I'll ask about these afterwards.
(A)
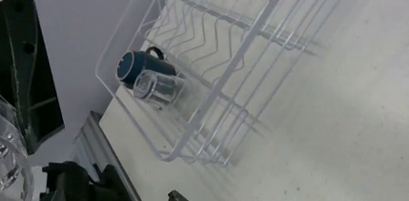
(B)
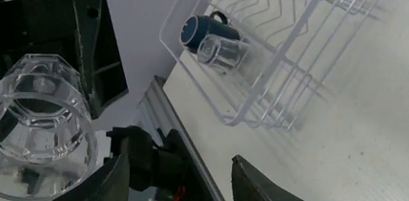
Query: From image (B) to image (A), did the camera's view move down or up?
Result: up
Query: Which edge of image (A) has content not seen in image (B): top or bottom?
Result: top
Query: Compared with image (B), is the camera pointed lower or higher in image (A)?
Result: higher
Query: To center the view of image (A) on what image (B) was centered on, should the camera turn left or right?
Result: left
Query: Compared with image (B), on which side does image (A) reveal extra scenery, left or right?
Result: right
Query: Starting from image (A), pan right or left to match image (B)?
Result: left
